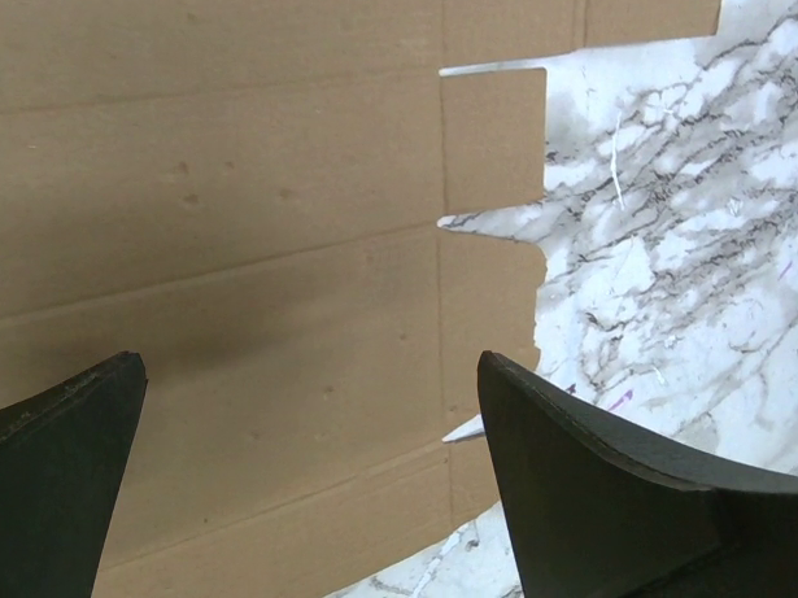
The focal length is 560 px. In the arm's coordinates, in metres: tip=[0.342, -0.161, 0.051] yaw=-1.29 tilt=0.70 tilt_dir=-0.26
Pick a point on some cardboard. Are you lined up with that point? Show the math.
Cardboard: at (114, 162)
Spot straight below the gripper: (267, 323)
Error right in the picture ≈ -0.040 m
Error up in the picture ≈ 0.051 m
Picture right, in the arm's axes = (cos(yaw), sin(yaw)) = (cos(-1.29), sin(-1.29)) = (0.277, -0.961)
Picture up, in the arm's axes = (-sin(yaw), cos(yaw)) = (0.961, 0.277)
Move = error right * picture right + error up * picture up = -0.040 * (0.277, -0.961) + 0.051 * (0.961, 0.277) = (0.038, 0.053) m
Target = tip + move = (0.342, -0.161) + (0.038, 0.053) = (0.380, -0.108) m
Distance to move = sqrt(0.038^2 + 0.053^2) = 0.065 m
Lined up (within 0.02 m)? 0.065 >= 0.02, so no
